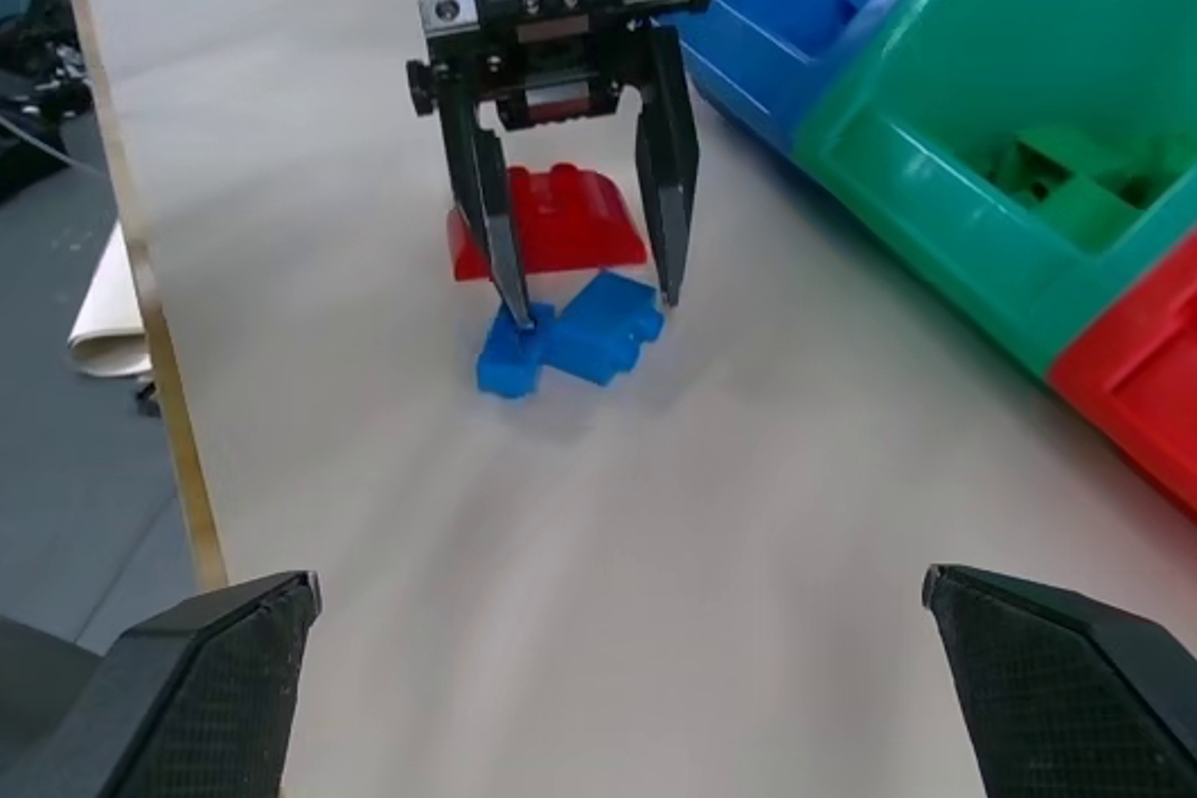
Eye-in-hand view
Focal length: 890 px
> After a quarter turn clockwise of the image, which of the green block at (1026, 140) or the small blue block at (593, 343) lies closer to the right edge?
The green block.
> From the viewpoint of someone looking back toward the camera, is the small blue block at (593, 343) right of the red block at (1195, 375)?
Yes.
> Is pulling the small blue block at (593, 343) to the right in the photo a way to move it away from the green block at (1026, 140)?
No.
